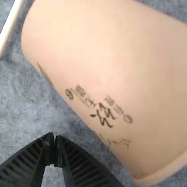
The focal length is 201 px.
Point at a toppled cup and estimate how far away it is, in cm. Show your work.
Pixel: (110, 71)
Endpoints: (76, 113), (181, 22)
Apparent size = √((181 - 76)² + (113 - 22)²) = 139 px
Real size ≈ 5.7 cm
Distance from the camera = focal length × real size / apparent size = 201 × 5.7 / 139 = 8.2 cm
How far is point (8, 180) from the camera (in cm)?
8.7
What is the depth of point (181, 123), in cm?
6.7
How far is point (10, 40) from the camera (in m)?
0.14
